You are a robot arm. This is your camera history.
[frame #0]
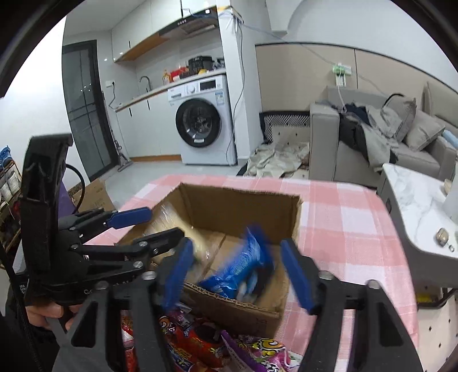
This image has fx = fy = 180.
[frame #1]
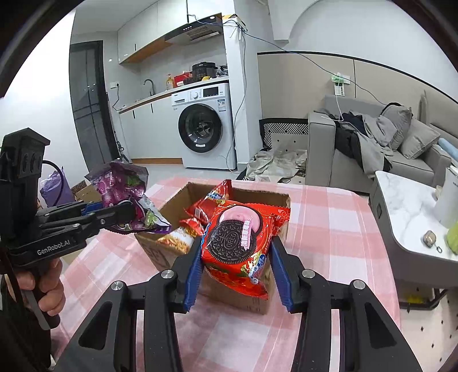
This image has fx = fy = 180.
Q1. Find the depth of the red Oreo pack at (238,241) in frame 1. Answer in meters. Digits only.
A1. 0.11

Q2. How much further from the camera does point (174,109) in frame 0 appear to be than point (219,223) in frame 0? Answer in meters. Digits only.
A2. 1.35

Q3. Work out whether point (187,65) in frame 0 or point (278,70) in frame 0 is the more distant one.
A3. point (187,65) in frame 0

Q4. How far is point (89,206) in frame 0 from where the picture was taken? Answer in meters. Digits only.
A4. 1.18

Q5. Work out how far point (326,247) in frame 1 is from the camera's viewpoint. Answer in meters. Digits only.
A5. 0.32

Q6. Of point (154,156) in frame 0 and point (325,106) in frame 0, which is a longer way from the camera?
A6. point (154,156) in frame 0

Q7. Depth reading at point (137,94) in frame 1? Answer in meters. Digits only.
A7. 2.33

